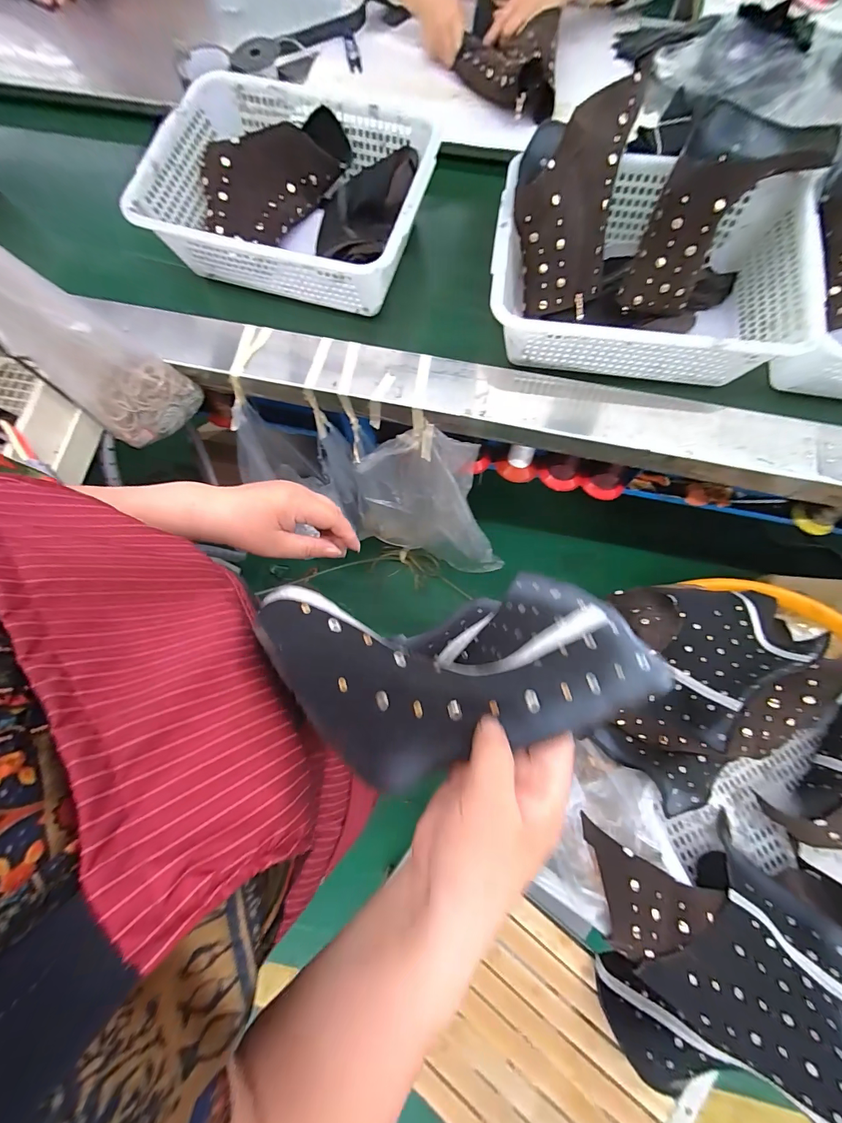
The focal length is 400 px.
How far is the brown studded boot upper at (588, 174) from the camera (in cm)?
56.0
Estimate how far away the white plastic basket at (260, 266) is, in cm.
59.8
